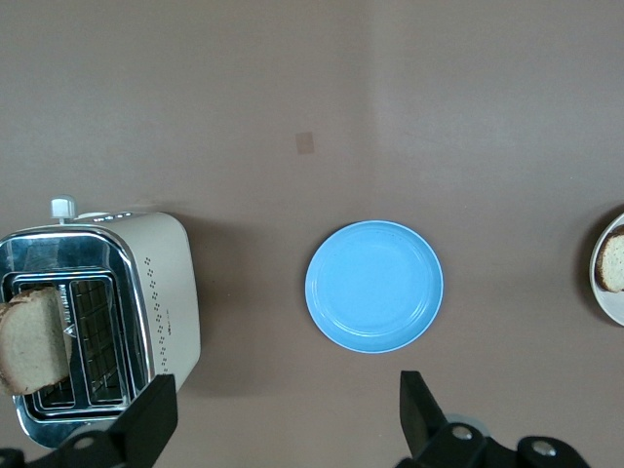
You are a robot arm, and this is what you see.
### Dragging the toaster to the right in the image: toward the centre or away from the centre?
toward the centre

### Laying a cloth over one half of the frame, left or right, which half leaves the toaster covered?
left

